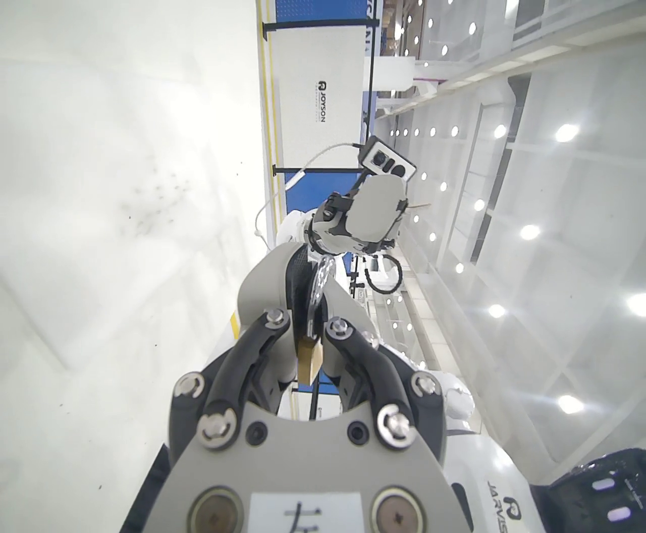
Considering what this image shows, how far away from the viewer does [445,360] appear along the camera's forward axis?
6069mm

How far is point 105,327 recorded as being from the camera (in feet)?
0.656

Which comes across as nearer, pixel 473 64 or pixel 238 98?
pixel 238 98

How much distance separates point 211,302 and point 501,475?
577 mm

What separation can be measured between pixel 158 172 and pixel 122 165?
0.045m

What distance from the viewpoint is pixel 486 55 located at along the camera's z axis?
16.637 feet

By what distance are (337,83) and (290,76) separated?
1.636 feet

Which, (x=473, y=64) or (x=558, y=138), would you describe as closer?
(x=558, y=138)

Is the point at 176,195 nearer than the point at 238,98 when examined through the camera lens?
Yes

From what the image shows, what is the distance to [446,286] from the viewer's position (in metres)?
6.586

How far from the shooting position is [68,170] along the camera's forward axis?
0.156m

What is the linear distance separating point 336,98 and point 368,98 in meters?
0.353

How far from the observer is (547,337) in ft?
16.312

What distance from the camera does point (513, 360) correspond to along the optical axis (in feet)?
18.491

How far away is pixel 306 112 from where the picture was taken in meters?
2.622

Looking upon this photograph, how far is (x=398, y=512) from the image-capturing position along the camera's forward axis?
48mm

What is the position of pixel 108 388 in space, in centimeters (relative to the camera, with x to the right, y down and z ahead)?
(-18.7, 11.1, 20.7)

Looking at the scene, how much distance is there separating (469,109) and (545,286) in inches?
184.62

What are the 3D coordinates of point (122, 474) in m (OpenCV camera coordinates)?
(-0.197, 0.213, 0.225)

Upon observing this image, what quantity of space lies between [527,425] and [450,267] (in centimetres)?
396.7

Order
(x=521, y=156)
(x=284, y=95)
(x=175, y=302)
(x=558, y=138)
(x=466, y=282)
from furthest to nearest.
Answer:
1. (x=466, y=282)
2. (x=521, y=156)
3. (x=558, y=138)
4. (x=284, y=95)
5. (x=175, y=302)

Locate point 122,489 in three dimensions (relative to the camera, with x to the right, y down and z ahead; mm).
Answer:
(-199, 231, 225)

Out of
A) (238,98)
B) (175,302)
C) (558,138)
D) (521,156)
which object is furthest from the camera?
(521,156)
